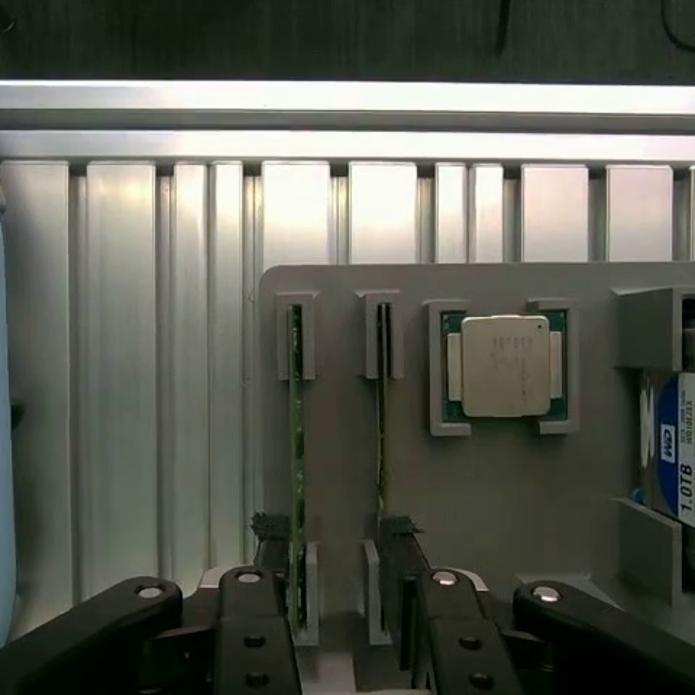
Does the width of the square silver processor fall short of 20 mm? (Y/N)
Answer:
N
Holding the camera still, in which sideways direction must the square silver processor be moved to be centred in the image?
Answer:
left
